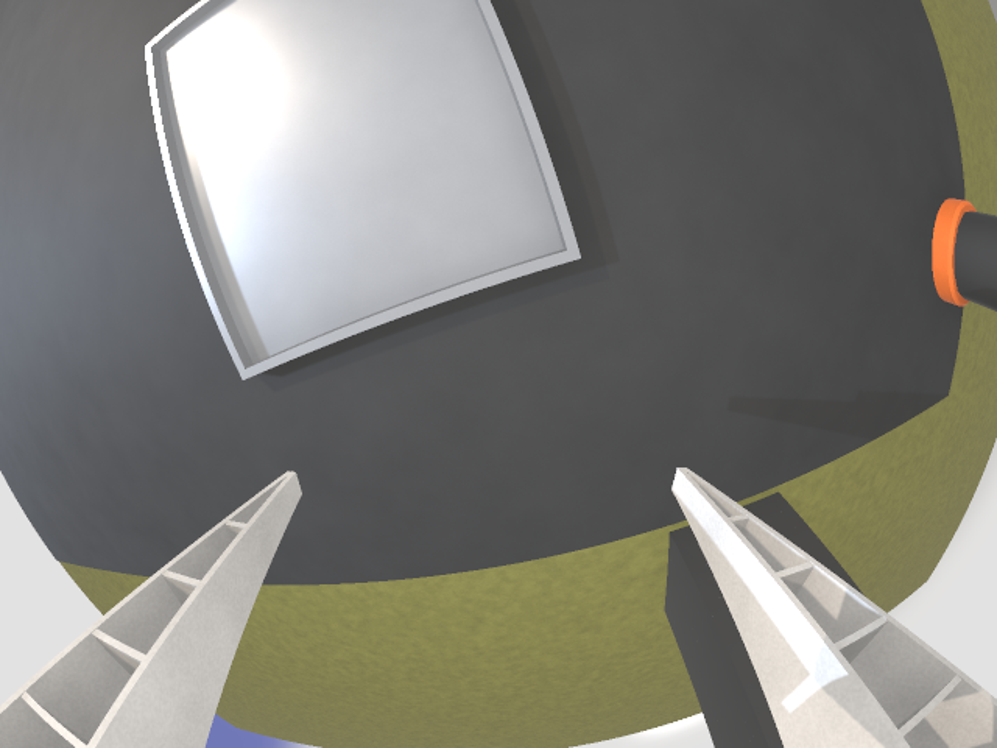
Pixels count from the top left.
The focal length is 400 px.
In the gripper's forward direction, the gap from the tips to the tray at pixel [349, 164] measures 95 millimetres.
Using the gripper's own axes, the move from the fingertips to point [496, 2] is 5 millimetres to the right, 180 millimetres up and 97 millimetres forward.
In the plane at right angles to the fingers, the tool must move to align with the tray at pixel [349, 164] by 61 millimetres to the left and 98 millimetres up.
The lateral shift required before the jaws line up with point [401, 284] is 38 millimetres to the left.
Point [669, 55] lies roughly 207 millimetres from the fingertips.
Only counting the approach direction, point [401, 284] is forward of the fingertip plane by 95 millimetres.
